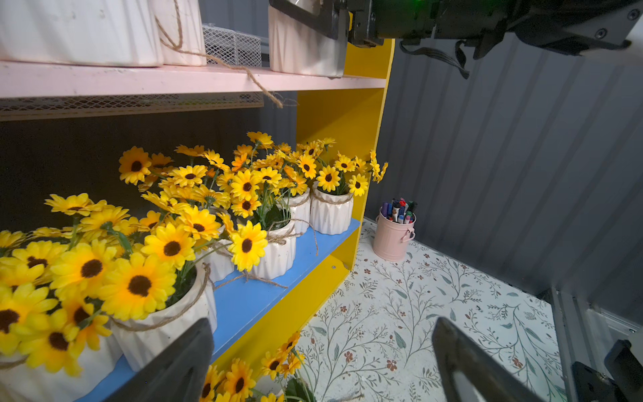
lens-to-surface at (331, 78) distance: 26.1cm.
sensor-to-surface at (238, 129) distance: 55.7cm.
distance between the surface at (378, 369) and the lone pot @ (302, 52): 45.8cm.
